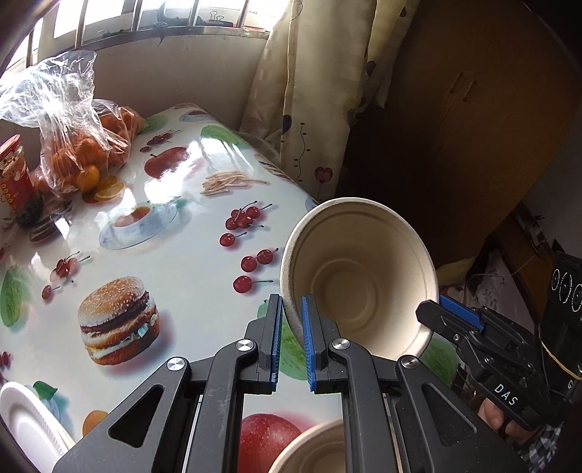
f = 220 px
In this picture, how far from the camera is the curtain at (x=309, y=91)?
Answer:
37.5 cm
I need to know if the fruit-print tablecloth at (x=181, y=262) is closer than 39 cm to the camera. Yes or no?
Answer:
yes
does the beige paper bowl at (x=349, y=291) sit further than 7.4 cm away from the lens
Yes or no?
Answer:
yes
